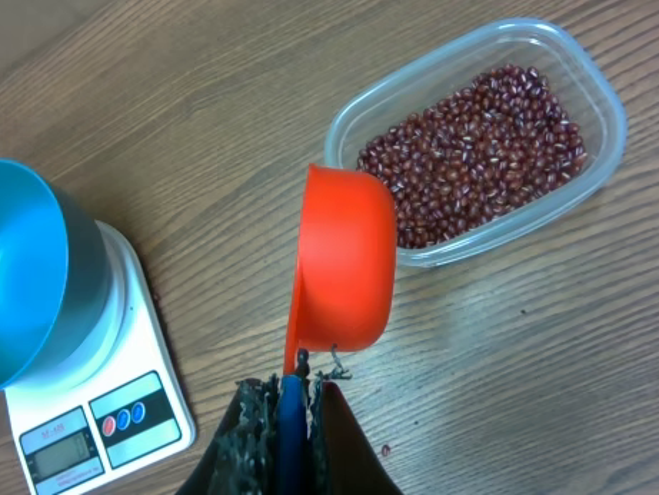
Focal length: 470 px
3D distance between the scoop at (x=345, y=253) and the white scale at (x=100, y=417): 32.1 cm
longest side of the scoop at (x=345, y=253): 5.3 cm
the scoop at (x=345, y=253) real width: 2.8 cm
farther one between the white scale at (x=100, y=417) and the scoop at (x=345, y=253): the white scale
